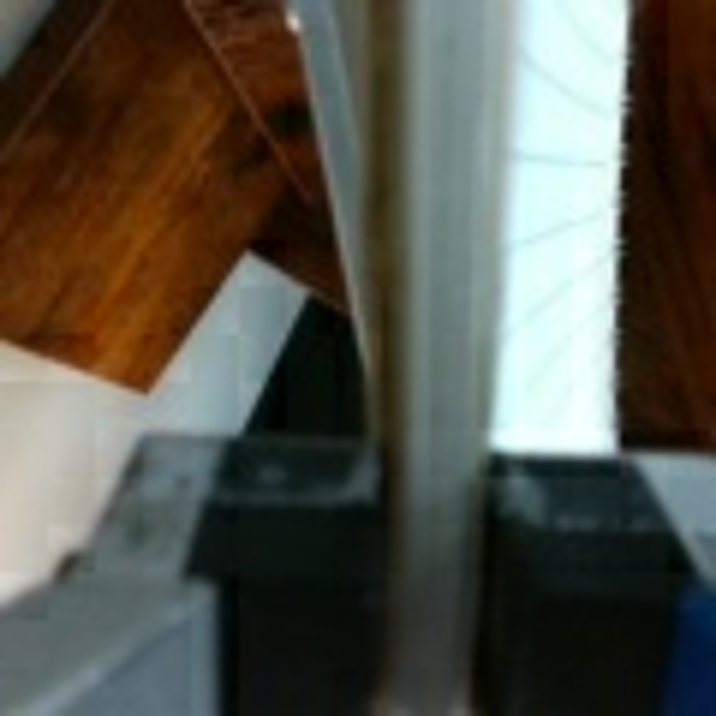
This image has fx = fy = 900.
(1) Which one's nearer, the spot at (x=181, y=74) or the spot at (x=26, y=474)?
Solution: the spot at (x=181, y=74)
(2) Which one's nearer, the spot at (x=283, y=265) or the spot at (x=38, y=295)?
Solution: the spot at (x=38, y=295)
(3) Which one's nearer, the spot at (x=683, y=325) or the spot at (x=116, y=122)?
Solution: the spot at (x=116, y=122)
(4) From the camera, how far is the spot at (x=152, y=158)?
Solution: 28.0 cm
(5) Estimate the real-world distance between the spot at (x=283, y=265) and the spot at (x=26, y=474).
Solution: 13.1 cm
(6) Based on this photo, what's the distance between the spot at (x=38, y=295) and the spot at (x=116, y=122)?
Solution: 5.5 cm
